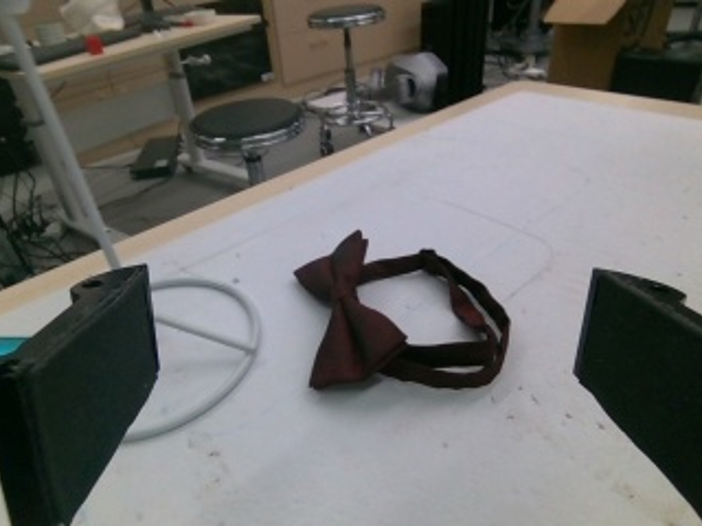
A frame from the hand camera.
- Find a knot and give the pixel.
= <349, 312>
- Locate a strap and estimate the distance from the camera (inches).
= <468, 329>, 12 in
